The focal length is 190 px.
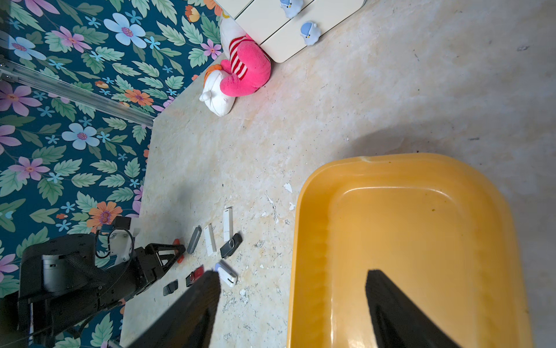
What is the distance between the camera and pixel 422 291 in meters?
0.186

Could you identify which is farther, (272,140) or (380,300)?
(272,140)

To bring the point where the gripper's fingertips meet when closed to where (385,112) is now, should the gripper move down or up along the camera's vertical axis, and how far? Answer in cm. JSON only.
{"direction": "up", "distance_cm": 11.8}

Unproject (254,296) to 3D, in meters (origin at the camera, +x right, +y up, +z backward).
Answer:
(-0.048, -0.187, -0.309)

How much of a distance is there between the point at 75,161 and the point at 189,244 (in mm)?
540

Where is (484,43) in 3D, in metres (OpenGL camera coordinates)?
(0.204, 0.122, -0.199)

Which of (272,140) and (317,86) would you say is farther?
(272,140)

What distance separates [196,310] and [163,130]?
81.5 centimetres

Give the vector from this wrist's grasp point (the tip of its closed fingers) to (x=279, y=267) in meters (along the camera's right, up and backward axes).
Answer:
(-0.008, -0.085, -0.197)

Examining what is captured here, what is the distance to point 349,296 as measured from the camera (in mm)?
223

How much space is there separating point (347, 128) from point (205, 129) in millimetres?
396

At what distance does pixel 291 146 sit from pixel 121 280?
35.5cm

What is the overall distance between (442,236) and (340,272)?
0.112m

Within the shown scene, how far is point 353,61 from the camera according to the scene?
287 millimetres

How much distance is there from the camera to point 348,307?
22.1 cm

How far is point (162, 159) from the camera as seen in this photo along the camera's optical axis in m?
0.685

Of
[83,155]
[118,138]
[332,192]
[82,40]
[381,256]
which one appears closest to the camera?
[381,256]

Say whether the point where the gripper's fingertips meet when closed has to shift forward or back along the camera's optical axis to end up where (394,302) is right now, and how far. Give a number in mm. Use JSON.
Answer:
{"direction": "back", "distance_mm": 23}

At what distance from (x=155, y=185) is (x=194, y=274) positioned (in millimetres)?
404

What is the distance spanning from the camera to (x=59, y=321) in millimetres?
263

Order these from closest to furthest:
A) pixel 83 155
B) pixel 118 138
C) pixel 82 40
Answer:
pixel 82 40
pixel 83 155
pixel 118 138

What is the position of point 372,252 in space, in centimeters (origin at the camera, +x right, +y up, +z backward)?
(9.8, -8.6, -21.8)

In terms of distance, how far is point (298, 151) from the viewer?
1.030 ft

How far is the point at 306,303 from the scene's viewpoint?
210 millimetres

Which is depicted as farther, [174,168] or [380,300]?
[174,168]

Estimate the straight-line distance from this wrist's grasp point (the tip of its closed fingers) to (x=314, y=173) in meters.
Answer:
0.134

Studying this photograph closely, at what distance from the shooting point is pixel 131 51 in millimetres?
563
